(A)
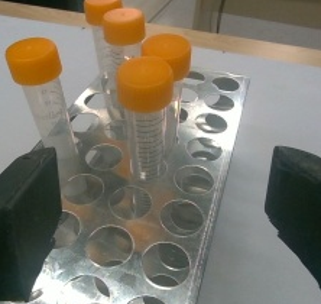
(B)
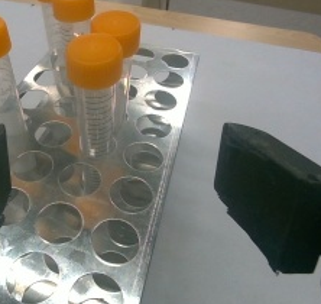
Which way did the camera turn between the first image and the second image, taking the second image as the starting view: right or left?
Left
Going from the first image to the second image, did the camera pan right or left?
Right
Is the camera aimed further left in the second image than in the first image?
No
